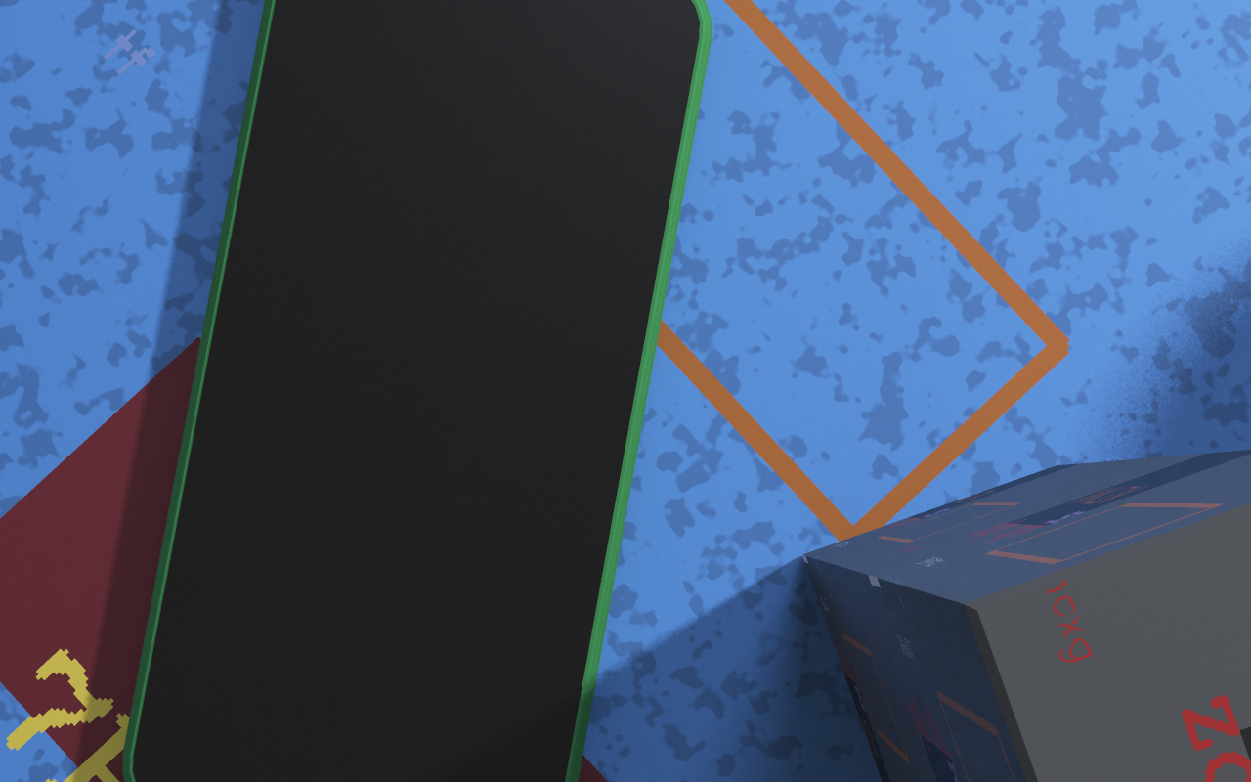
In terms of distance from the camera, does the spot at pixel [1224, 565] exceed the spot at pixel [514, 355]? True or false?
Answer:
False
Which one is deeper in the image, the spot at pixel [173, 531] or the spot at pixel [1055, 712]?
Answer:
The spot at pixel [173, 531]
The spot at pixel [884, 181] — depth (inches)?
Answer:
About 15.4 inches
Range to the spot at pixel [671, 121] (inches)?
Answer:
About 15.1 inches
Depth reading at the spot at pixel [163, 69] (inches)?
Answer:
About 15.4 inches
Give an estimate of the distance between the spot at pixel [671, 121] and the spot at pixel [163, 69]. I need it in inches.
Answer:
About 3.2 inches
